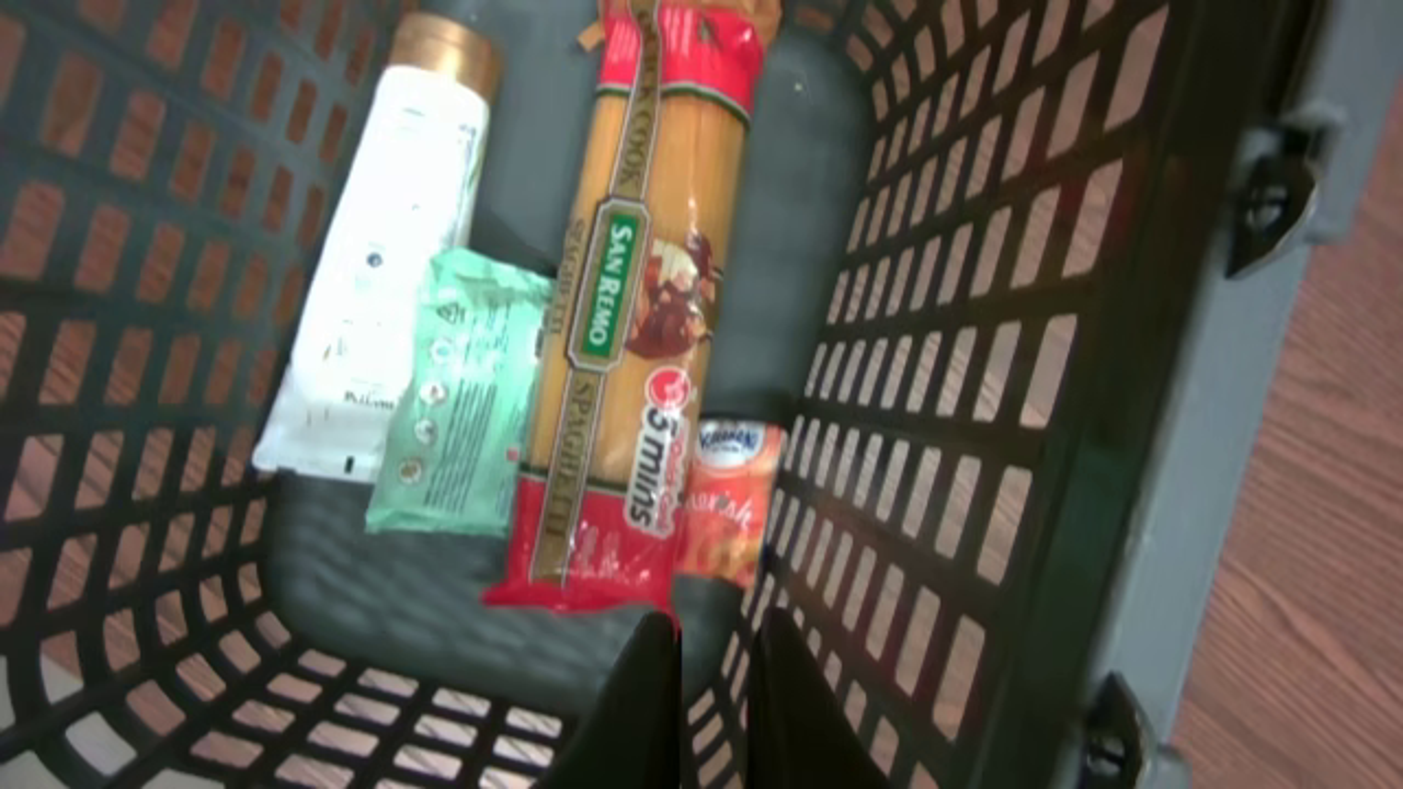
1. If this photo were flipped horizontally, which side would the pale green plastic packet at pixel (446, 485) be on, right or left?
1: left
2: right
2
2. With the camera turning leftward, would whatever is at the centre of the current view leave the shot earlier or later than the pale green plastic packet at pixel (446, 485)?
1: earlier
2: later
1
